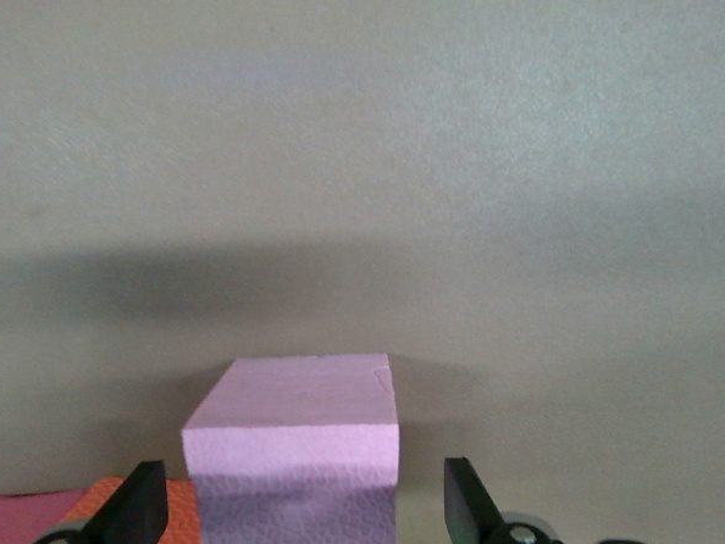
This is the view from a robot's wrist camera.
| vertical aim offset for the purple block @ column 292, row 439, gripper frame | Up 0.025 m. |
